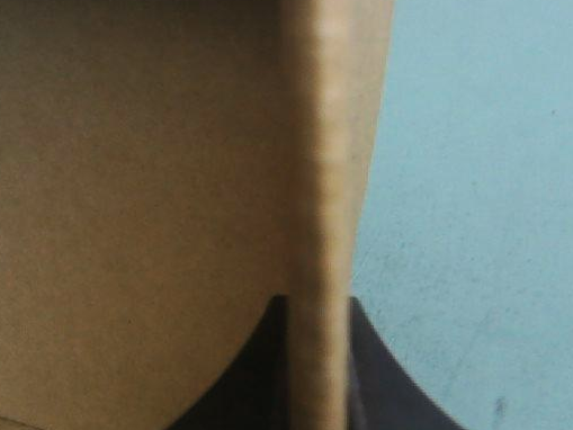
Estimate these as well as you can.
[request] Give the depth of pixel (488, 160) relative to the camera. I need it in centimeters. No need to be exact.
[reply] 39 centimeters
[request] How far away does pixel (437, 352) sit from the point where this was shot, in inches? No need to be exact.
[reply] 13 inches
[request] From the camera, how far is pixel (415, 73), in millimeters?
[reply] 412 millimeters
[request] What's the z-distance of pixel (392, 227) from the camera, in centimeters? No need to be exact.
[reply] 37 centimeters
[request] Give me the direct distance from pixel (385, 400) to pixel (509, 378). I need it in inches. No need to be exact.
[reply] 11 inches
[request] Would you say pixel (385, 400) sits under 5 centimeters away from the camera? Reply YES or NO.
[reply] NO
